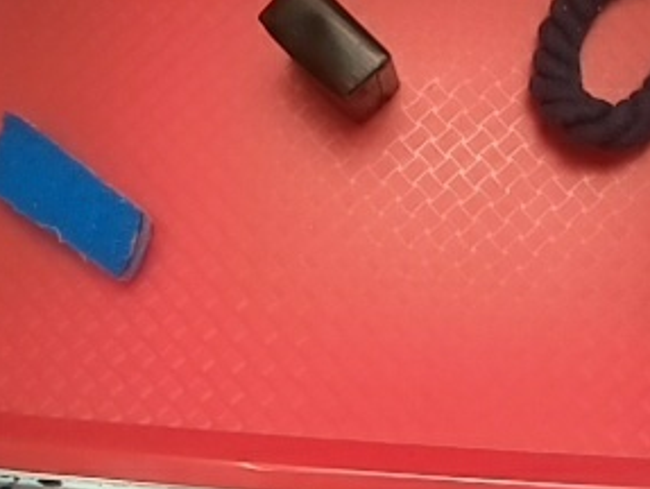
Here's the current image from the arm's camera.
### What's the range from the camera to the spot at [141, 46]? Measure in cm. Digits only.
31.9

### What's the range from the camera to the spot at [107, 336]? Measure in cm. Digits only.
30.4

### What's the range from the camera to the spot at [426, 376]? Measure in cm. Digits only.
28.8

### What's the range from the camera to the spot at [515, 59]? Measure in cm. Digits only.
30.1

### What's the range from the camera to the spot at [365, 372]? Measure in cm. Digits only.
29.1

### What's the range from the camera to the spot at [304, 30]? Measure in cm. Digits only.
27.3

